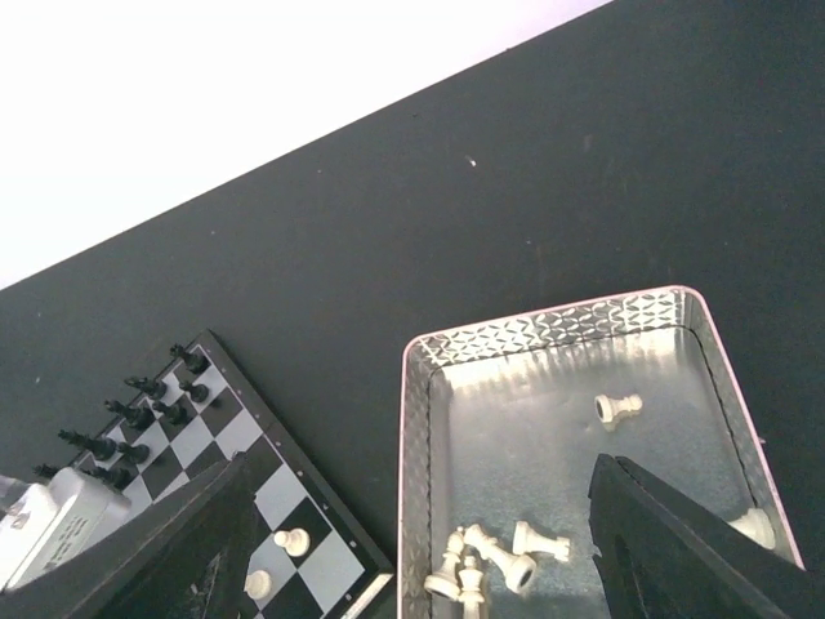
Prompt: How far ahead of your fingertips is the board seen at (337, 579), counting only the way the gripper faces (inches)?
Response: Roughly 4.8 in

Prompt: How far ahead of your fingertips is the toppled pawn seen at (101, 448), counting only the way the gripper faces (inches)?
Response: Roughly 9.7 in

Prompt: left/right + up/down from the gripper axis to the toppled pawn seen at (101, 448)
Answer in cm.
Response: Left: 26.0 cm and down: 21.1 cm

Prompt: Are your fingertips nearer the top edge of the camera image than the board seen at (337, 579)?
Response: Yes

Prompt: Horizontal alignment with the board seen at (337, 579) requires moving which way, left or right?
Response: Left

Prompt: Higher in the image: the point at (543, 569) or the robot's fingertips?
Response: The robot's fingertips

